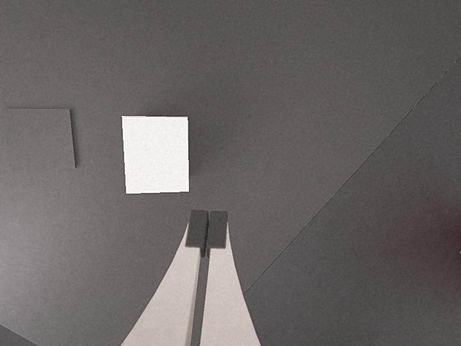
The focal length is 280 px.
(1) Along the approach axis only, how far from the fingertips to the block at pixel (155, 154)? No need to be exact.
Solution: approximately 5 inches
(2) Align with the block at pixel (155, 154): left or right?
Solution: left
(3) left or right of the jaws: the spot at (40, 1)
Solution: left
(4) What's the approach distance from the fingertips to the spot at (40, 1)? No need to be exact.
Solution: approximately 9 inches
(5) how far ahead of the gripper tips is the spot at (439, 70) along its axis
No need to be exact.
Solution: approximately 12 inches
